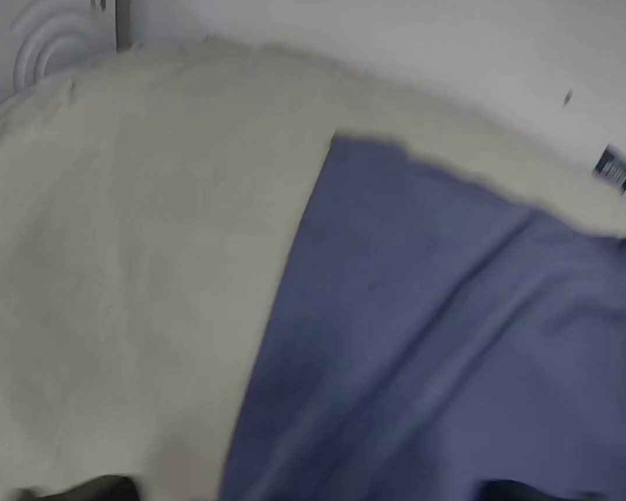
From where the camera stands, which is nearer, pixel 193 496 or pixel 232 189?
pixel 193 496

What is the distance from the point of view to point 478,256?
29.4 centimetres

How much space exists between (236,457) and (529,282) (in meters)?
0.30

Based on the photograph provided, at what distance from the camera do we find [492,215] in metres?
0.36

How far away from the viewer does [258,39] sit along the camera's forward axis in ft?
3.32

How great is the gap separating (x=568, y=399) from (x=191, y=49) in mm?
1071

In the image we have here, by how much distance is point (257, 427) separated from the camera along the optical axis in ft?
0.50

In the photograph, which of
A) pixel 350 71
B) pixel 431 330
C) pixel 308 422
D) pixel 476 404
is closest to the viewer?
pixel 308 422

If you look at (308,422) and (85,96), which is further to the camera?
(85,96)

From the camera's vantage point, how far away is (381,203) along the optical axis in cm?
32.0

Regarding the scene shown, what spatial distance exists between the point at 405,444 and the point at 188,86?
1.949 feet

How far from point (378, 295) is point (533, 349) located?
0.14 metres

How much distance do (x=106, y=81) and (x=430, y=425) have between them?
2.496 feet

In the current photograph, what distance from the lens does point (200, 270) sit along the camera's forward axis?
222 mm

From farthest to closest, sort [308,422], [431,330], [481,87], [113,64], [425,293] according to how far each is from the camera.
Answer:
[481,87] → [113,64] → [425,293] → [431,330] → [308,422]

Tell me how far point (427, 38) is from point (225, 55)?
0.60 metres

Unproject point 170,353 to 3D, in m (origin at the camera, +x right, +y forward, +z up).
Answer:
(-0.082, 0.173, -0.056)

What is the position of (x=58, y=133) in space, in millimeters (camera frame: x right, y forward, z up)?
(-348, 365, 185)

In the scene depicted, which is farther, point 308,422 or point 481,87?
point 481,87

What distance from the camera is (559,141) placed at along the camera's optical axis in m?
0.92

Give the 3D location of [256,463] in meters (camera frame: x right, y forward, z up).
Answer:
(-0.028, 0.137, -0.103)

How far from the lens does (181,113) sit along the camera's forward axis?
0.42 m

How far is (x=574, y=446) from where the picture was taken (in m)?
0.17
